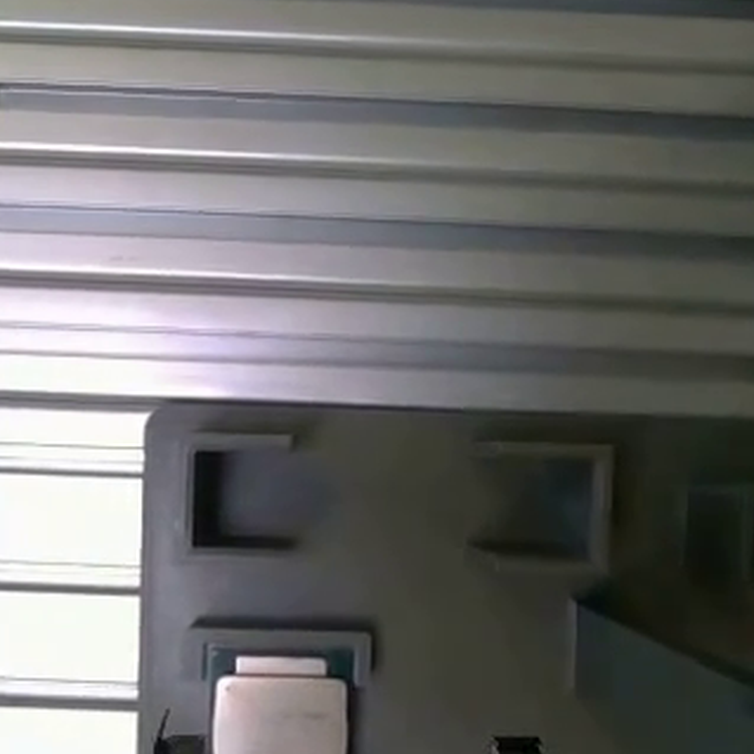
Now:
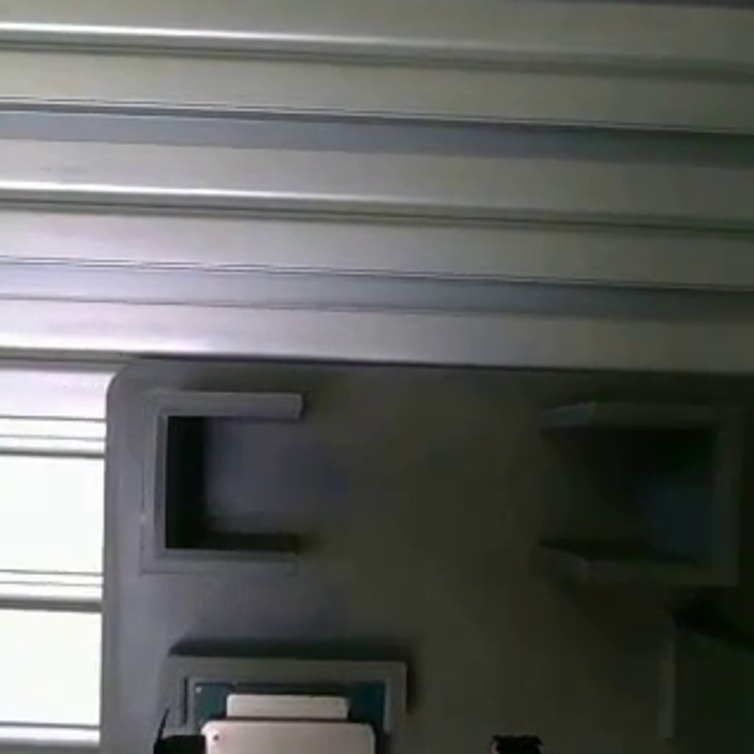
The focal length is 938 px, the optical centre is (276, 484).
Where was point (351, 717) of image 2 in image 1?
[328, 674]
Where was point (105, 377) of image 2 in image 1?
[143, 415]
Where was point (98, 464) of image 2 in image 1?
[137, 482]
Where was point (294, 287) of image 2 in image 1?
[288, 348]
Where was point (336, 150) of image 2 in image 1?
[321, 243]
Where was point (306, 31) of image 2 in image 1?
[297, 153]
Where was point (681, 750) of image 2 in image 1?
[582, 702]
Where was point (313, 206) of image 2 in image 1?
[302, 286]
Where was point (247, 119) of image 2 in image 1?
[252, 219]
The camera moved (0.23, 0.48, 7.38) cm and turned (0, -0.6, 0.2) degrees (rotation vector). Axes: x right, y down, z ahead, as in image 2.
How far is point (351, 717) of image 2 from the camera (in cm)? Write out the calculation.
Match in image 1: (328, 674)
Lens distortion: small
Without the rotation = (328, 674) rotated by (0, 0.6, -0.2) degrees = (339, 674)
Disparity in y = 674 - 717 = -43 px
Pixels from centre = 674 - 484 = 190 px
Depth = (focal length * move down - pixels from centre * move ahead) / disparity = (938 * 0.48 - 190 * 7.38) / (-43) = (450.24 - 1402.2) / (-43) = -951.96 / (-43) = 22.1 cm
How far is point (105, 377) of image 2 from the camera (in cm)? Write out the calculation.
Match in image 1: (143, 415)
Lens distortion: small
Without the rotation = (143, 415) rotated by (0, 0.6, -0.2) degrees = (153, 416)
Disparity in x = 153 - 105 = 48 px
Pixels from centre = 153 - 276 = -123 px
Depth = (focal length * move right - pixels from centre * move ahead) / disparity = (938 * 0.23 - (-123) * 7.38) / 48 = (215.74 - (-907.74)) / 48 = 1123.48 / 48 = 23.4 cm
